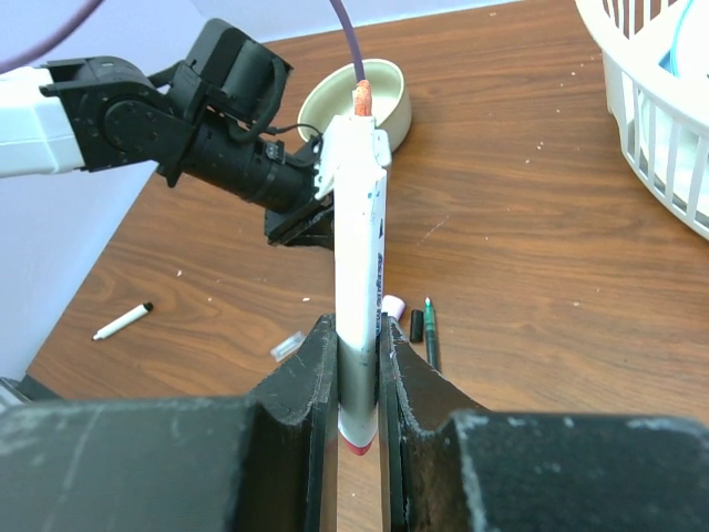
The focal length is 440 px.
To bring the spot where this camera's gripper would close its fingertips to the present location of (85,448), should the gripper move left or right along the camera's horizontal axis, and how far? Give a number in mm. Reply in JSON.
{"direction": "left", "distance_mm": 19}

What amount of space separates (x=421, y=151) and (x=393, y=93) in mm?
94

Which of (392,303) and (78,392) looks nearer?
(392,303)

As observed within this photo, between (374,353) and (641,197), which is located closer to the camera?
(374,353)

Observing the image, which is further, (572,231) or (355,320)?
(572,231)

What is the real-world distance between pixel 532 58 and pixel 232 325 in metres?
0.483

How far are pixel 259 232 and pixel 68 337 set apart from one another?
363 mm

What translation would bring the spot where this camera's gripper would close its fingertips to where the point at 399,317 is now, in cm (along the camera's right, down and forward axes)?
(3.6, 2.5, 27.4)

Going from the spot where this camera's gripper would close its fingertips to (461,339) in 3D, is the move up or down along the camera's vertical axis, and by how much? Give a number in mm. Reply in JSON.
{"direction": "down", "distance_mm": 43}

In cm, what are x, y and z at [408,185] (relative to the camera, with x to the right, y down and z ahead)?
(5.2, -10.1, 50.7)

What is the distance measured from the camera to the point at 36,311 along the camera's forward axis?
0.701m

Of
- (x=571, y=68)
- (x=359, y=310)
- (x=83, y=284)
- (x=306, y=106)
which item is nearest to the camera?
(x=359, y=310)

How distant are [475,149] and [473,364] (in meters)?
0.247

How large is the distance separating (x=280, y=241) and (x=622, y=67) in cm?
31.1

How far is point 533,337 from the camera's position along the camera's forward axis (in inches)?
14.51

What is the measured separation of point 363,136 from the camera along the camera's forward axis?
0.100 meters

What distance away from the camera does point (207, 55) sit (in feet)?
1.038

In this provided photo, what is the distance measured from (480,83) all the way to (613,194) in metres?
0.229

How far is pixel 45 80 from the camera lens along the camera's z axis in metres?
0.275

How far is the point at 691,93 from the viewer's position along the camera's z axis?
23.5 centimetres

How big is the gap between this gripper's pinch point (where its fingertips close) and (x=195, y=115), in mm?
253

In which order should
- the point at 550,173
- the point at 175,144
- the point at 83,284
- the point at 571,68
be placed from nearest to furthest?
the point at 175,144 → the point at 550,173 → the point at 571,68 → the point at 83,284

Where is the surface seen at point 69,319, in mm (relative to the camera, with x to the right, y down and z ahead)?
(-468, 75, 686)

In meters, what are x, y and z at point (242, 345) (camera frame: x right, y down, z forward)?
(-0.140, 0.084, 0.504)

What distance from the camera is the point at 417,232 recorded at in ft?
1.547

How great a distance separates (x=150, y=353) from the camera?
1.859 ft

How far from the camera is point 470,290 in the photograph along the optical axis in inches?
16.28
